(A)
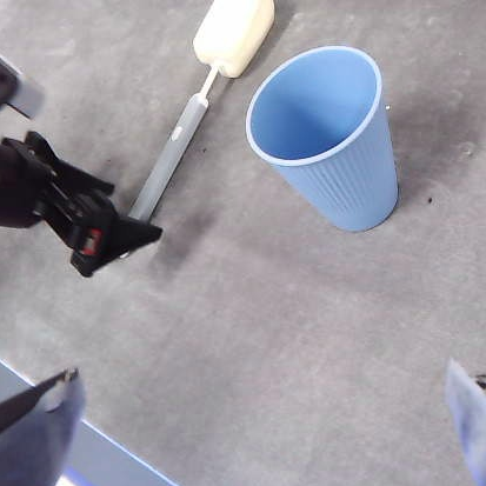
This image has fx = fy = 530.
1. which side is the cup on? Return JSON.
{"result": "right"}
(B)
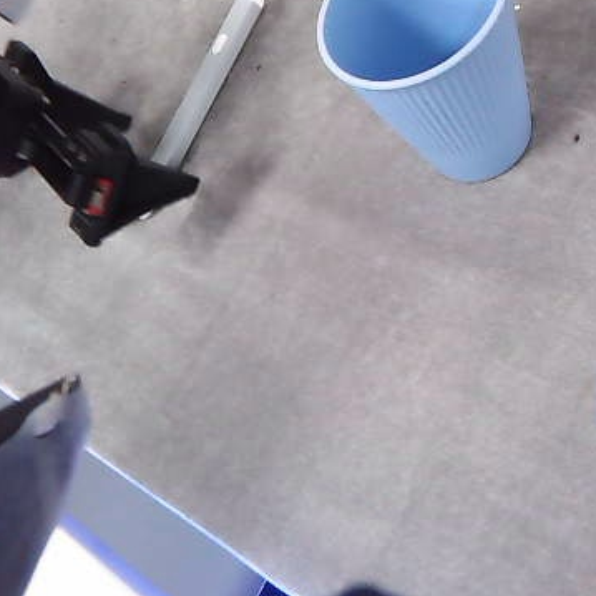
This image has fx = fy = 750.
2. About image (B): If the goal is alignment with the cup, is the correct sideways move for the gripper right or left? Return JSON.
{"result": "right"}
